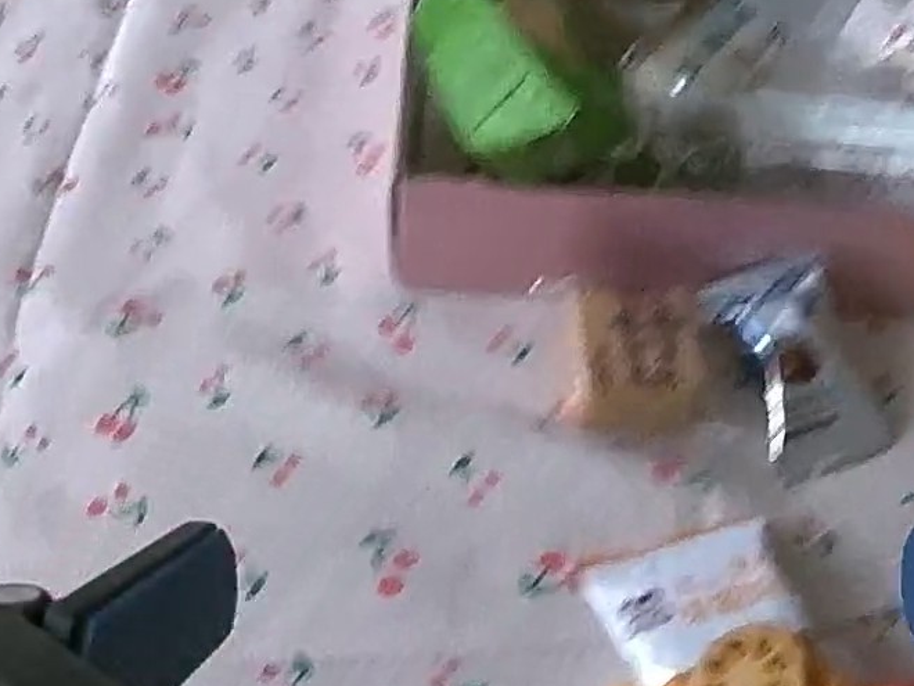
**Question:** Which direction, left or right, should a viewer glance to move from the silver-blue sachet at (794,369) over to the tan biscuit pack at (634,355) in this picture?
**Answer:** left

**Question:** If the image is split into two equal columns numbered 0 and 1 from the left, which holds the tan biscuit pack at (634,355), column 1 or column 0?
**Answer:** column 1

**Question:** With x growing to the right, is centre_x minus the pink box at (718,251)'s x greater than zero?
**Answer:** no

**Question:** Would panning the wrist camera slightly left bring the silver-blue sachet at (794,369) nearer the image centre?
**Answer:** no

